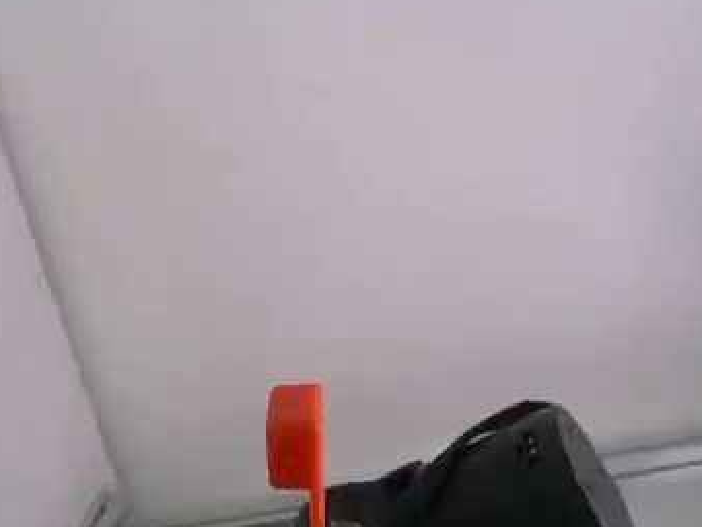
Say whether the surface at 680,478 is located less than 0.59 m from the camera that shot this. Answer: No
So how far away from us is the surface at 73,470 in this picture? Use metres. Reply in plain English. Answer: The estimated depth of the surface at 73,470 from the camera is 0.958 m.
please estimate depth for the surface at 464,406
Use metres. Reply in plain English. Answer: The z-distance from the camera to the surface at 464,406 is 1.016 m.
Compute the depth of the surface at 75,484 in camera coordinates. Use metres. Reply in plain English. Answer: Looking through the camera, the surface at 75,484 is about 0.956 m away.
depth from camera for the surface at 223,198
Use metres. Reply in plain English. Answer: The image puts the surface at 223,198 at a depth of 0.970 m.
What's the range from the camera to the surface at 322,52? Use metres. Reply in plain English. Answer: The range from the camera to the surface at 322,52 is 0.916 m.
Looking at this photo, what's the depth of the surface at 17,412? Use metres. Reply in plain English. Answer: In this image, the depth of the surface at 17,412 is roughly 0.869 m.
